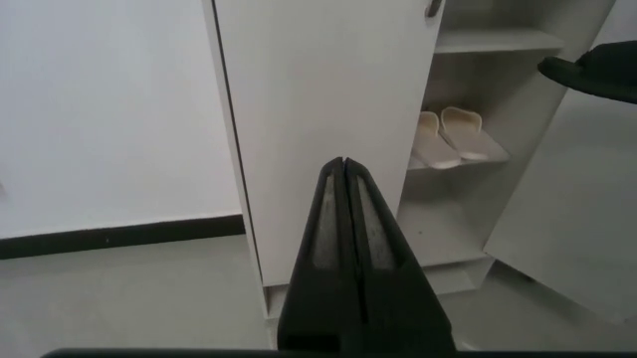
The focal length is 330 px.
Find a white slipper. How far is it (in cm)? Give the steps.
Location: (463, 133)
Edge pixels: (443, 129), (492, 140)
Size in the image = sqrt((492 - 443)^2 + (140 - 129)^2) = 50 px
Physical size ≈ 11.0 cm
Depth = focal length * physical size / size in the image = 330 * 11.0 / 50 = 72.6 cm
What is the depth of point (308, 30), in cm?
38.7
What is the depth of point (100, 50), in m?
0.606
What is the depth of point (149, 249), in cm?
88.7
